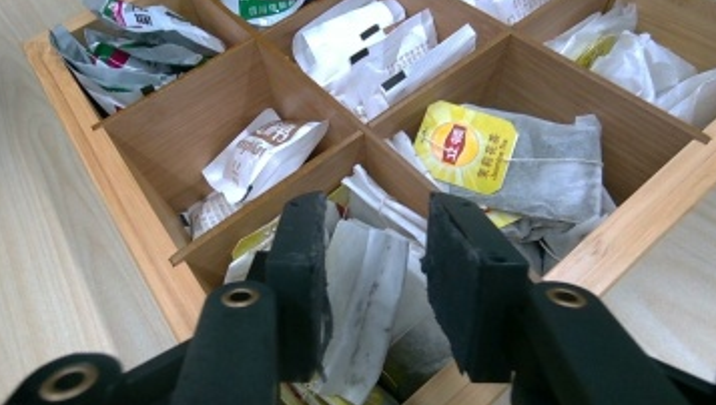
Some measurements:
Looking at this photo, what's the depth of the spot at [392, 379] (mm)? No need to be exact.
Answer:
About 133 mm from the camera.
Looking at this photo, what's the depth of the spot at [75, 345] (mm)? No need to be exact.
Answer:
About 189 mm from the camera.
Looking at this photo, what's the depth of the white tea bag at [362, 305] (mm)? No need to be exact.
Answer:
About 105 mm from the camera.
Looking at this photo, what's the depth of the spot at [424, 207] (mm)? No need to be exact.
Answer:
About 134 mm from the camera.
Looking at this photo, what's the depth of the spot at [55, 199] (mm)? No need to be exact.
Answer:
About 233 mm from the camera.
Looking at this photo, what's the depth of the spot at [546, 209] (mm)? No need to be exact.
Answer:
About 144 mm from the camera.
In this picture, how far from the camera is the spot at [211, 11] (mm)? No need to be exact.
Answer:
Looks like 194 mm.
